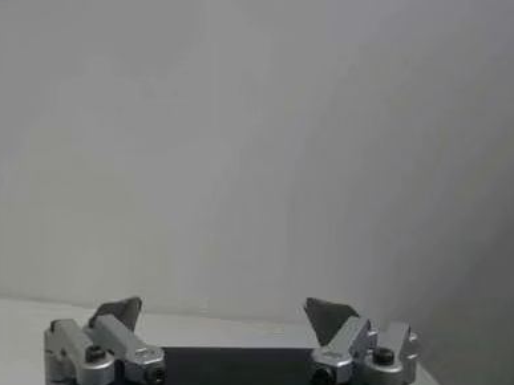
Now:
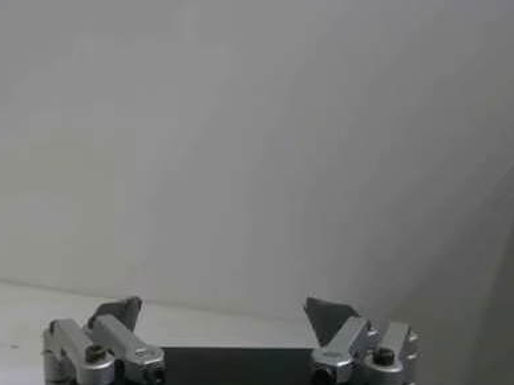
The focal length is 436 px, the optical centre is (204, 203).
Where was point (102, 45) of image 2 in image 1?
[150, 85]
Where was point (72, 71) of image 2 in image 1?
[124, 110]
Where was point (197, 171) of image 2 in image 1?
[242, 192]
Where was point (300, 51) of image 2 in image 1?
[331, 75]
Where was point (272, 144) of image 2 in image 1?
[311, 161]
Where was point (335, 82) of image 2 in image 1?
[365, 101]
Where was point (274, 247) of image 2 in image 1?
[318, 256]
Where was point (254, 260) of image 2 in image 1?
[300, 270]
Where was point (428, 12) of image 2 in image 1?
[449, 29]
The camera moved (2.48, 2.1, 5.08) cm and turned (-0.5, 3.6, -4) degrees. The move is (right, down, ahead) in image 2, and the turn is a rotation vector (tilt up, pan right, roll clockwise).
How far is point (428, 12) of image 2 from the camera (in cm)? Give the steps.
Same point in image 1: (449, 29)
Lens distortion: small
With the camera's turn undone = (449, 29) rotated by (0.5, -3.6, 4) degrees = (426, 47)
Shift in y = 47 − 12 = 35 px
Pixels from centre = 47 − 203 = -156 px
Depth = (focal length × move down − pixels from centre × move ahead) / shift = (436 × 2.1 − (-156) × 5.08) / 35 = (915.6 − (-792.48)) / 35 = 1708.08 / 35 = 48.8 cm
